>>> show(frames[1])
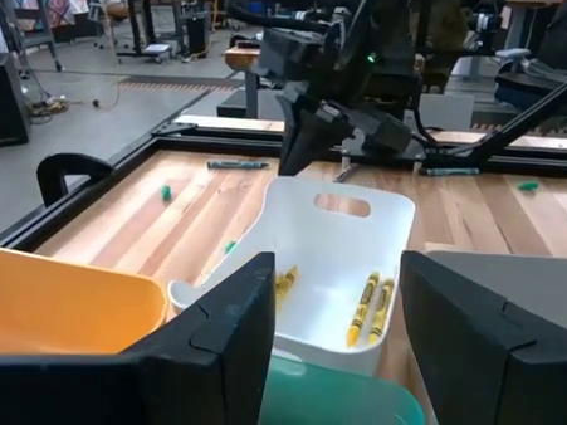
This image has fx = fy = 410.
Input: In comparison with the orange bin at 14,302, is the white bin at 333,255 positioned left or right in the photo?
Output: right
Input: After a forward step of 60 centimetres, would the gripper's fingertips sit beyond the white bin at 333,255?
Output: yes
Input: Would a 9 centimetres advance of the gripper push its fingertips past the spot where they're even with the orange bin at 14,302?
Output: no
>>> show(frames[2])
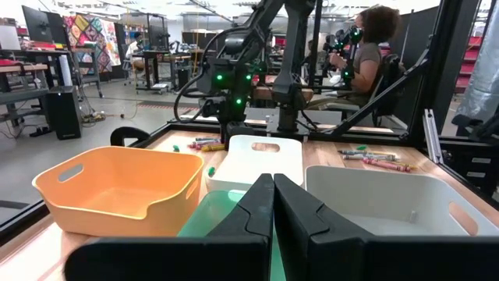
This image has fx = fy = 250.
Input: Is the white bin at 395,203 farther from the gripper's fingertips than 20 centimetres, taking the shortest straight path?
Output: yes
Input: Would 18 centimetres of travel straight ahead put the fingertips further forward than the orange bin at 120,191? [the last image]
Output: no
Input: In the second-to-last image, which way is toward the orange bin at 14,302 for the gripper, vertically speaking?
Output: down
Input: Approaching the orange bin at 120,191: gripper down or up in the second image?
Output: down
